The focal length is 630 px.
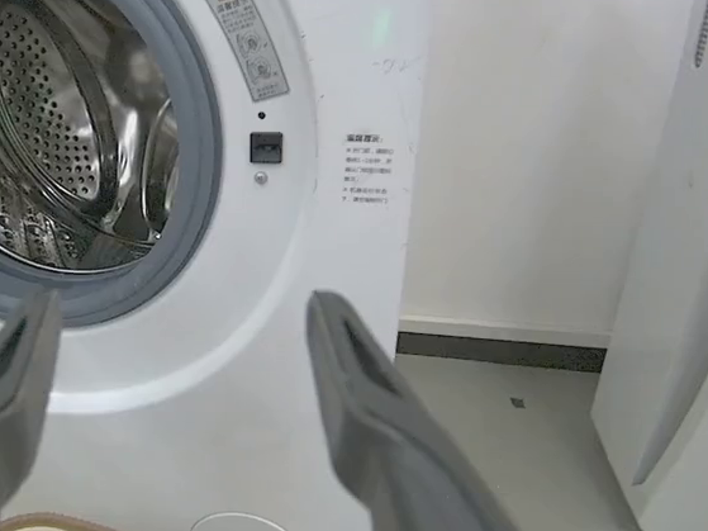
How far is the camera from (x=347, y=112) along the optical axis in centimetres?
40.3

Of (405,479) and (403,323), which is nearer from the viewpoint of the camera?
(405,479)

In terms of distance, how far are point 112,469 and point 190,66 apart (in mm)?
371

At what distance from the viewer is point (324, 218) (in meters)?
0.434

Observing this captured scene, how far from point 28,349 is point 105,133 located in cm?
79.9

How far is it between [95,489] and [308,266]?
31.9cm

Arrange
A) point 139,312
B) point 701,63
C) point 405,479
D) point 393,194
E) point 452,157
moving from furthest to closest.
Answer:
1. point 452,157
2. point 701,63
3. point 139,312
4. point 393,194
5. point 405,479

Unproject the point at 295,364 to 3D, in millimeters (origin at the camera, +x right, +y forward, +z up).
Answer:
(-44, 486, -76)

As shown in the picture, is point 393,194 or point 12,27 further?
point 12,27

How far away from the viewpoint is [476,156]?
3.093ft

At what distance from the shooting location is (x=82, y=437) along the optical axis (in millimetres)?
528

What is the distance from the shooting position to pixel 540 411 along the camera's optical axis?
3.239ft

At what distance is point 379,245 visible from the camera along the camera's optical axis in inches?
17.36

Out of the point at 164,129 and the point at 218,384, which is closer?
the point at 218,384

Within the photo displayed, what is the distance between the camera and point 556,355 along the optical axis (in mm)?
1067

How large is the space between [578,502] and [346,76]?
65.0 cm

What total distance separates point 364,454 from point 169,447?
0.490 meters

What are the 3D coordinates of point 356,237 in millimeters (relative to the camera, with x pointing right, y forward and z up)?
(1, 439, 19)

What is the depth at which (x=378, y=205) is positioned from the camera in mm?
429

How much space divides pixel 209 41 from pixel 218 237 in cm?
14.1

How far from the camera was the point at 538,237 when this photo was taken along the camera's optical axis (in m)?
0.988

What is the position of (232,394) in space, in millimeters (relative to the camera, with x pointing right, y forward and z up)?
(-97, 502, -105)

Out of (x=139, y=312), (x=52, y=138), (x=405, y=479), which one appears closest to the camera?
(x=405, y=479)
